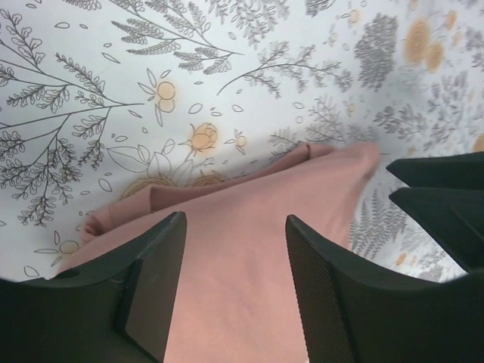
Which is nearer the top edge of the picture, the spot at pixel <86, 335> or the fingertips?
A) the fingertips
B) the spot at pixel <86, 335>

A

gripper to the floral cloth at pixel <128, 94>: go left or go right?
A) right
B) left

B

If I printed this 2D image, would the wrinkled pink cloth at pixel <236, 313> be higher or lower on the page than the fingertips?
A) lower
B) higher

A

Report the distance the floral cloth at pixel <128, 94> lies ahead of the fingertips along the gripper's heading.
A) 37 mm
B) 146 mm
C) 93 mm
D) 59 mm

D

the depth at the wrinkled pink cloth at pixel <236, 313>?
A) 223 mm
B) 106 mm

A

